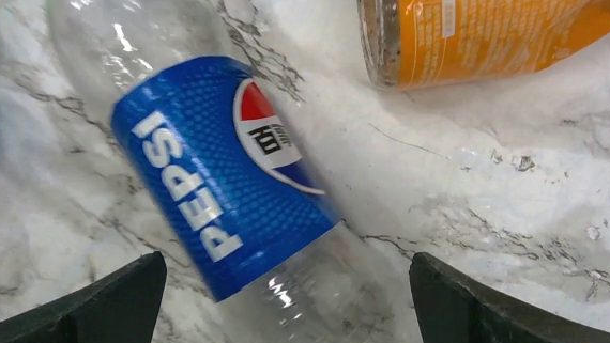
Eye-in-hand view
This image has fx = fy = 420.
- the bottle @ (304,293) depth (from camera): 0.196m
